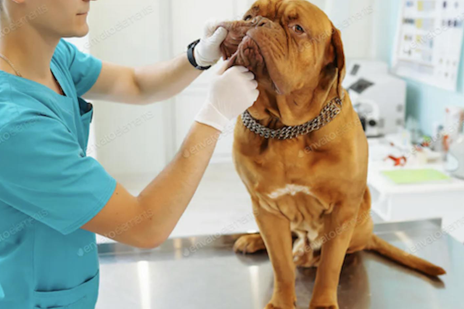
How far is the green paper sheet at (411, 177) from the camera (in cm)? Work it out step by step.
Opposite edges: (385, 176), (448, 175)
Physical size ≈ 35.3 cm
Size in the image = √((448 − 385)² + (176 − 175)²) = 63 px
Focal length ≈ 500 px
Distance = focal length × physical size ÷ size in the image = 500 × 35.3 ÷ 63 = 280.2 cm
